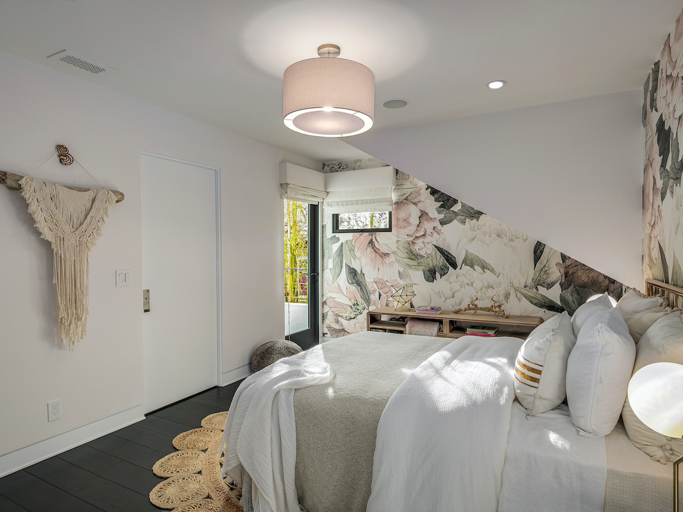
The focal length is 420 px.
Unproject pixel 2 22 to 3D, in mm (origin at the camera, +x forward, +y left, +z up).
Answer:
(2094, 1702, 1175)

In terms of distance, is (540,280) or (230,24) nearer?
(230,24)

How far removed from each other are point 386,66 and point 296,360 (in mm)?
1883

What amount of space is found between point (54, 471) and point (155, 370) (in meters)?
1.00

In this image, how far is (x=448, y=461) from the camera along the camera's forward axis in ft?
5.20

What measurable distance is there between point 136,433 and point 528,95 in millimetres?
3715

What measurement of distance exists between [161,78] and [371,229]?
300cm

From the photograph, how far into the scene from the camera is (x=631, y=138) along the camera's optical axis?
122 inches

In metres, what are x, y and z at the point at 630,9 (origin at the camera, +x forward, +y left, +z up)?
(2.06, -1.39, 1.19)

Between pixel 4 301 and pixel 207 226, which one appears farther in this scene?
pixel 207 226

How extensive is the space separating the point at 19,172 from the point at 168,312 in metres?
1.47

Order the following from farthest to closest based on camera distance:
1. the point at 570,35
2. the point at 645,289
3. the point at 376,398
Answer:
1. the point at 645,289
2. the point at 570,35
3. the point at 376,398

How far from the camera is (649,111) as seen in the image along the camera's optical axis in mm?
2839

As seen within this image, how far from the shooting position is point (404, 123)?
3723 millimetres

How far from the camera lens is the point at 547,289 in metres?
4.15

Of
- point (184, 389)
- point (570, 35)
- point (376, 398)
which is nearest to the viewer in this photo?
point (376, 398)

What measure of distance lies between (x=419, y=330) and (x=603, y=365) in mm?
2816

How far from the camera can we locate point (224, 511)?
6.74 feet

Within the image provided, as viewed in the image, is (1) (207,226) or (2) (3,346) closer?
(2) (3,346)

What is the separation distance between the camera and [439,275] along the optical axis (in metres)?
4.71

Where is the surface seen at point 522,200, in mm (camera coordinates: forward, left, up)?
(3449, -1461, 452)

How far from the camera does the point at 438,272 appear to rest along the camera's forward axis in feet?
15.5

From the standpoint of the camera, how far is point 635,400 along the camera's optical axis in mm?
1125
